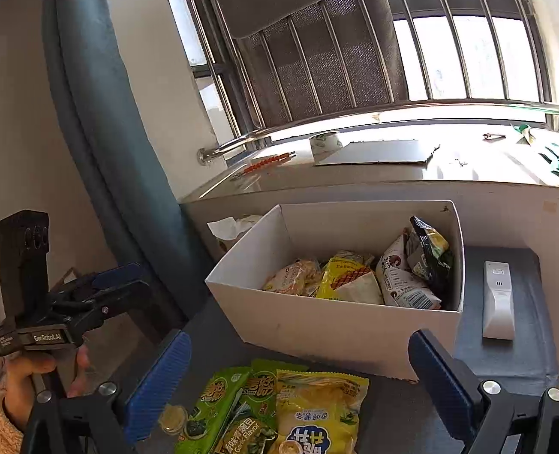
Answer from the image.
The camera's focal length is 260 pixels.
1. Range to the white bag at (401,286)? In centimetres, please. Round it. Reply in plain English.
From where the picture was taken, the white bag at (401,286) is about 28 cm away.
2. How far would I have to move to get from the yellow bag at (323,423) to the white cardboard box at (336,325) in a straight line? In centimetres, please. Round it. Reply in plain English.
A string stretched from the yellow bag at (323,423) to the white cardboard box at (336,325) would measure 9 cm.
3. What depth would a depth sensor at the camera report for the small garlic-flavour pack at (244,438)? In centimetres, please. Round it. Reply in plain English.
The camera's distance to the small garlic-flavour pack at (244,438) comes out to 18 cm.
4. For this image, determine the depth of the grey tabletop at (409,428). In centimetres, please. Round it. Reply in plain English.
The distance from the camera to the grey tabletop at (409,428) is 18 cm.
